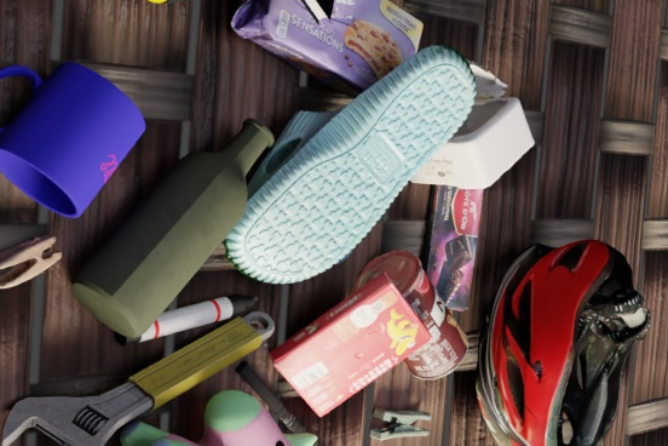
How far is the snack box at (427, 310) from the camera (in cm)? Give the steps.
Endpoints: (375, 256), (451, 373)
Physical span ≈ 13.8 cm
Span in the image = √((451 − 375)² + (373 − 256)²) = 140 px
Focal length ≈ 1110 px
Distance = focal length × physical span ÷ span in the image = 1110 × 13.8 ÷ 140 = 109.4 cm
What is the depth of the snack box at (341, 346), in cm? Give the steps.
Endpoints: (289, 386), (408, 303)
Physical span ≈ 13.5 cm
Span in the image = √((408 − 289)² + (386 − 303)²) = 145 px
Distance = focal length × physical span ÷ span in the image = 1110 × 13.5 ÷ 145 = 103.3 cm
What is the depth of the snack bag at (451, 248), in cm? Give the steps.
Endpoints: (461, 188), (447, 308)
Physical span ≈ 12.8 cm
Span in the image = √((461 − 447)² + (308 − 188)²) = 121 px
Distance = focal length × physical span ÷ span in the image = 1110 × 12.8 ÷ 121 = 117.4 cm
